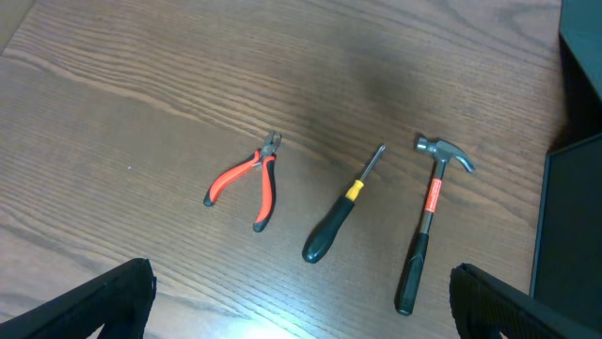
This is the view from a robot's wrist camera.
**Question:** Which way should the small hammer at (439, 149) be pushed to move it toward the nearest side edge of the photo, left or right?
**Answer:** right

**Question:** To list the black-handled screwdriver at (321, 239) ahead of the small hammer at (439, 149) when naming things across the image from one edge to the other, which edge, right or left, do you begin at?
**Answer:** left

